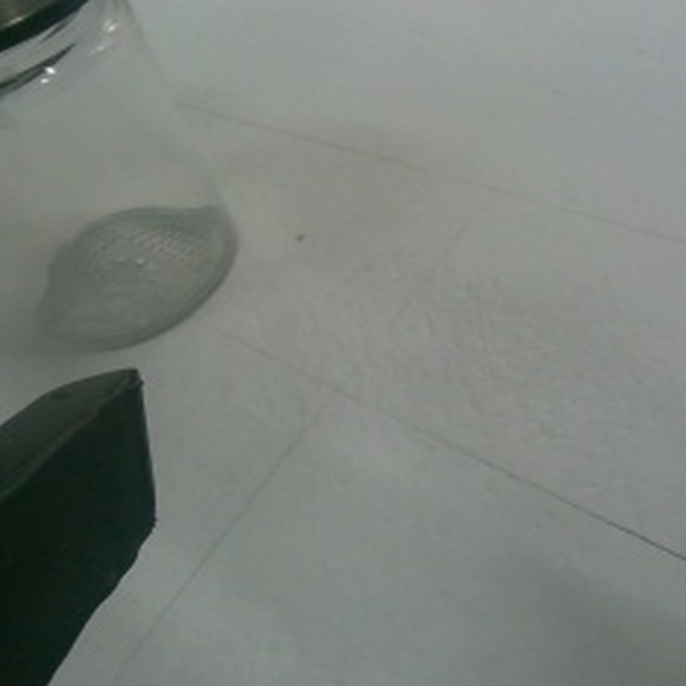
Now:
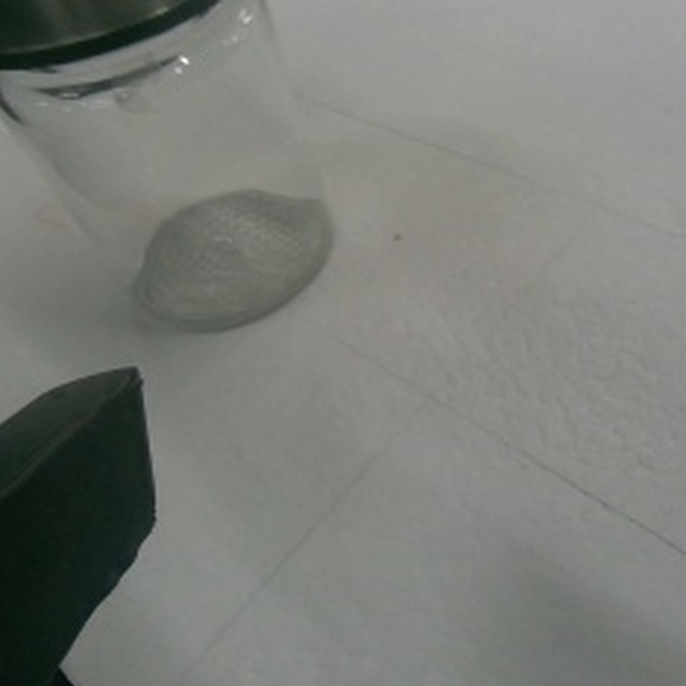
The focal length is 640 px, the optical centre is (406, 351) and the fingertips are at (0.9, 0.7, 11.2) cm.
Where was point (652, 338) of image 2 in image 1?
[549, 310]
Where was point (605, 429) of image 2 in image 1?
[507, 402]
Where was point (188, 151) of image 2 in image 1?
[68, 165]
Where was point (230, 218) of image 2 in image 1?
[129, 234]
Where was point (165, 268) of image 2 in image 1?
[67, 289]
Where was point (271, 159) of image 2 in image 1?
[162, 170]
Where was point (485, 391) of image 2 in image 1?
[391, 378]
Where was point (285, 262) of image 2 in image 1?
[189, 272]
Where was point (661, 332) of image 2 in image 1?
[557, 304]
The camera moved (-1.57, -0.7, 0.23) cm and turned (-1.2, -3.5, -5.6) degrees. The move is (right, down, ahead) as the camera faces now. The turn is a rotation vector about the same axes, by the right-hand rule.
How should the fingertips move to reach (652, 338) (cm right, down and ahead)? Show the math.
Match in image 1: (549, 310)
Lens distortion: small
With the camera's turn undone = (549, 310) rotated by (1.2, 3.5, 5.6) degrees = (595, 312)
Shift in x = 595 - 652 = -57 px
Pixels from centre = 595 - 406 = 189 px
Depth = (focal length * move right - pixels from centre * move ahead) / shift = (640 * (-1.57) - 189 * 0.23) / (-57) = (-1004.8 - 43.47) / (-57) = -1048.27 / (-57) = 18.4 cm
Right of the camera = (x - centre x) * depth / focal length = (652 - 406) * 18.4 / 640 = 7.1 cm
Down from the camera = (y - centre y) * depth / focal length = (338 - 351) * 18.4 / 640 = -0.4 cm
From the fingertips = (right, down, depth) - fingertips = (7.1, -0.4, 18.4) - (0.9, 0.7, 11.2) = (6.2, -1.1, 7.2) cm
Between the fingers? no
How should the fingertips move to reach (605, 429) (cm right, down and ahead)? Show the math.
Match in image 1: (507, 402)
Lens distortion: small
With the camera's turn undone = (507, 402) rotated by (1.2, 3.5, 5.6) degrees = (542, 401)
Shift in x = 542 - 605 = -63 px
Pixels from centre = 542 - 406 = 136 px
Depth = (focal length * move right - pixels from centre * move ahead) / shift = (640 * (-1.57) - 136 * 0.23) / (-63) = (-1004.8 - 31.28) / (-63) = -1036.08 / (-63) = 16.4 cm
Right of the camera = (x - centre x) * depth / focal length = (605 - 406) * 16.4 / 640 = 5.1 cm
Down from the camera = (y - centre y) * depth / focal length = (429 - 351) * 16.4 / 640 = 2.0 cm
From the fingertips = (right, down, depth) - fingertips = (5.1, 2.0, 16.4) - (0.9, 0.7, 11.2) = (4.2, 1.3, 5.2) cm
Between the fingers? no
